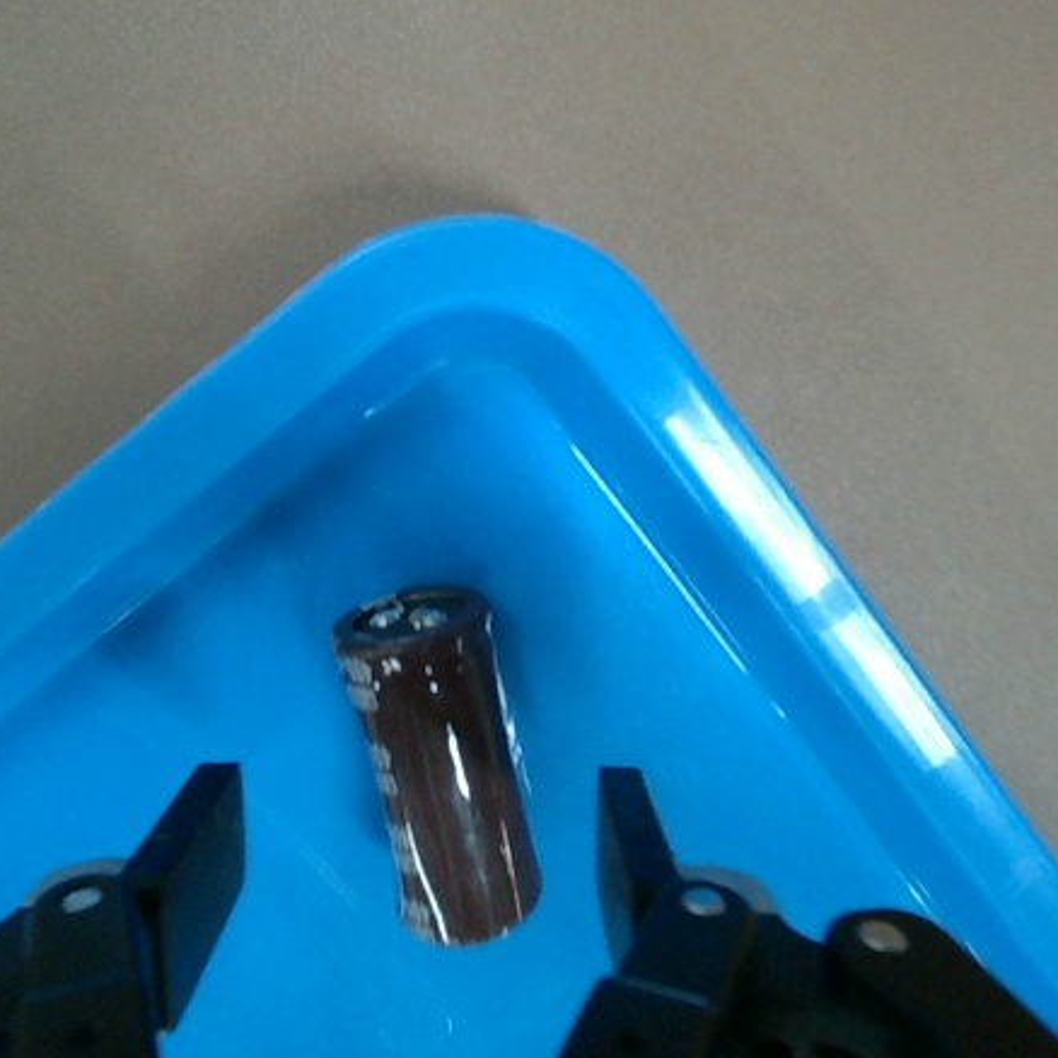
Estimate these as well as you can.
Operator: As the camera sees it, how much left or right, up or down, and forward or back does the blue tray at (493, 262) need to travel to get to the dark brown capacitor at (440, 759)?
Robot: left 0.9 cm / down 8.1 cm / forward 2.0 cm
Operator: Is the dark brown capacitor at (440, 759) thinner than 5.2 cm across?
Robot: yep
